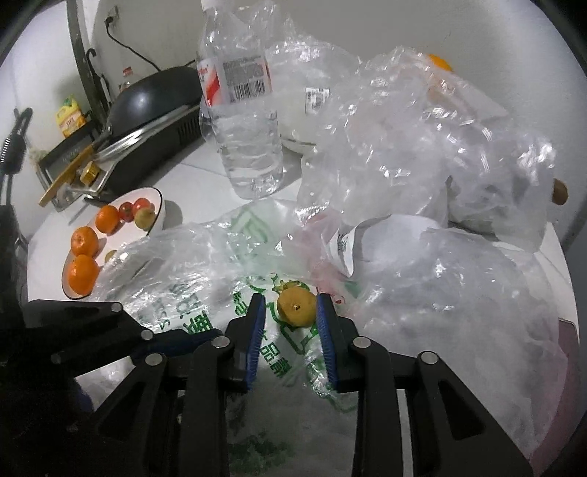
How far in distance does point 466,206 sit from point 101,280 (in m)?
0.244

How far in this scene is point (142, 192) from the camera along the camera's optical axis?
254mm

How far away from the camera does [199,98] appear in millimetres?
382

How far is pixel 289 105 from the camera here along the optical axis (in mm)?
237

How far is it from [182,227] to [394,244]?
0.160 metres

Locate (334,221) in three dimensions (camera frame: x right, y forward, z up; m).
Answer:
(0.024, 0.122, 0.010)

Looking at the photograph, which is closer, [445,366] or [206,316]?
[445,366]

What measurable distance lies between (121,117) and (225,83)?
1.197 ft

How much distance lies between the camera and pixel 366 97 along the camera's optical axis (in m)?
0.101

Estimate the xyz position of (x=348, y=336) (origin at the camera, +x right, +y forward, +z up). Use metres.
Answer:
(0.023, 0.084, -0.039)

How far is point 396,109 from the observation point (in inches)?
3.54

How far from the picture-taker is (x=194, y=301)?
0.539 feet

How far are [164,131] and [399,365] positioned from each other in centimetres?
43.2

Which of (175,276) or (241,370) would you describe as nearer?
(241,370)

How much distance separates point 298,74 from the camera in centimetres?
21.8

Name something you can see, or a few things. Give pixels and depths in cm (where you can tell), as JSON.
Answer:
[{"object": "clear water bottle", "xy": [245, 121]}, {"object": "white plate", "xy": [154, 192], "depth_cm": 24.1}, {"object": "orange fruit", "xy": [438, 62]}, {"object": "yellowish fruit", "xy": [296, 306], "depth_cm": 13.0}, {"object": "printed bag", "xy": [205, 315], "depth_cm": 15.5}, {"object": "dark pan", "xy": [154, 95], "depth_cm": 32.4}]

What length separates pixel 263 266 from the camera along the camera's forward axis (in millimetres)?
168

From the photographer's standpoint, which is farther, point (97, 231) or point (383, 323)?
point (97, 231)
